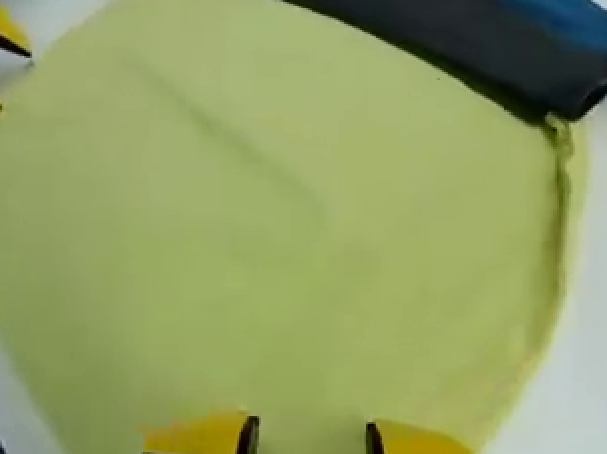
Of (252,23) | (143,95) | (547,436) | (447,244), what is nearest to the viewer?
(547,436)

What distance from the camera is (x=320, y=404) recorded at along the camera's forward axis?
12.9cm

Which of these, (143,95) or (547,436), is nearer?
(547,436)

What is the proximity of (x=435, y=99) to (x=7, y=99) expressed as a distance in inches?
11.15

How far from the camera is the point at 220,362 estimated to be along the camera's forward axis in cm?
13.9

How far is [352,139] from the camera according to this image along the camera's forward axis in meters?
0.18

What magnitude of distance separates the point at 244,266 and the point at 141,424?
70mm

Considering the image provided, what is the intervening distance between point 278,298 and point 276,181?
0.05 metres

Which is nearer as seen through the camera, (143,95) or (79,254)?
(79,254)

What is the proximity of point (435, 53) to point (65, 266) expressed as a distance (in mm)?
212

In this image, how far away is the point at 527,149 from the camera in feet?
0.56

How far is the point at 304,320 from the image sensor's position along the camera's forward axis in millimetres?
145

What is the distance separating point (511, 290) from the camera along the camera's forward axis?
0.14 metres

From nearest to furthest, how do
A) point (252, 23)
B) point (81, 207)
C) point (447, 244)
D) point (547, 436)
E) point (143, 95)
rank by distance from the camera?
point (547, 436), point (447, 244), point (81, 207), point (143, 95), point (252, 23)

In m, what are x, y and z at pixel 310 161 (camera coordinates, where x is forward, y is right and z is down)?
(0.179, 0.003, -0.028)

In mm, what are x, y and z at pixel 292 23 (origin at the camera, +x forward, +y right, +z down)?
(235, -7, -123)

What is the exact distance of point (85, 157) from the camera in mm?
197

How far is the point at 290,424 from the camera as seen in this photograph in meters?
0.13

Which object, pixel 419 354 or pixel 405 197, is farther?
pixel 405 197

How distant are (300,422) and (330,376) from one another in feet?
0.06

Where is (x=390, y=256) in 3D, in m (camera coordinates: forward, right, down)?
(0.153, 0.032, 0.011)

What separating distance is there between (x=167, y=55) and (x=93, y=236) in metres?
0.12

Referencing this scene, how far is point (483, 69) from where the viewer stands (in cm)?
19.5
